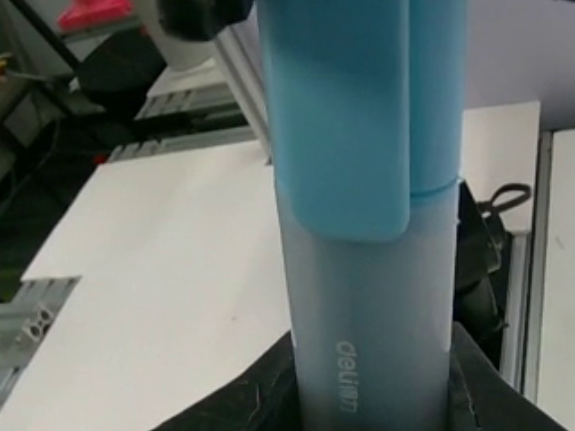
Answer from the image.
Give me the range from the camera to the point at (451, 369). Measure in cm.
10.9cm
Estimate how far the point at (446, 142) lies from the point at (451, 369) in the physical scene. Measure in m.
0.042m
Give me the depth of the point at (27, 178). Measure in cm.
292.5cm
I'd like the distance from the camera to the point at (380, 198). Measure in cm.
8.4cm
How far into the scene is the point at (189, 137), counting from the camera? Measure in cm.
99.5cm
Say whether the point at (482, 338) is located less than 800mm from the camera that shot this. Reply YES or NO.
YES
